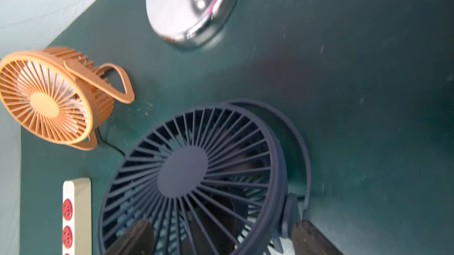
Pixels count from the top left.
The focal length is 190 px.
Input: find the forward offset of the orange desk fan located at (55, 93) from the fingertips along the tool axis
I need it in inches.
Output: 7.1 inches
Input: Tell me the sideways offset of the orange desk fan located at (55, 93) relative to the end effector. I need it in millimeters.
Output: Left 226 millimeters
